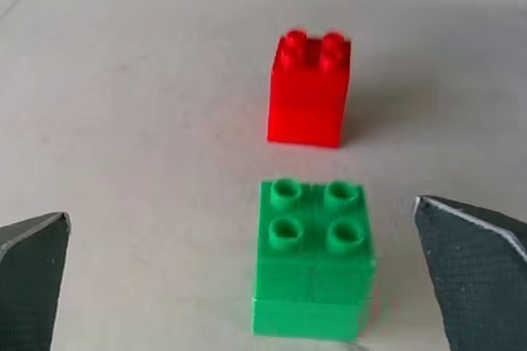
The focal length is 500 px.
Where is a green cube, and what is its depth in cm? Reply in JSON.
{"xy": [315, 261], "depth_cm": 13.5}
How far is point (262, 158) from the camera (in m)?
0.217
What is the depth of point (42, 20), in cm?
33.3
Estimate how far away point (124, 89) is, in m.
0.265
